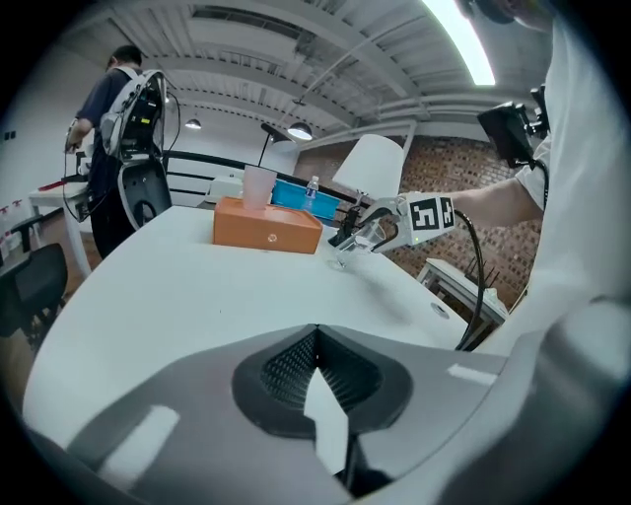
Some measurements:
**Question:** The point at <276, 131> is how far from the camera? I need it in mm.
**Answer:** Approximately 738 mm.

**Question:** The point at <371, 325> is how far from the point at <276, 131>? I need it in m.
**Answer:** The distance is about 1.035 m.

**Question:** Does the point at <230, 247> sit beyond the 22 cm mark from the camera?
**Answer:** Yes.

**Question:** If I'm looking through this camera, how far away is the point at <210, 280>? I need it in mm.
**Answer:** The point at <210, 280> sits about 192 mm away.

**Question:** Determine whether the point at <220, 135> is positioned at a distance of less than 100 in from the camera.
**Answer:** No.

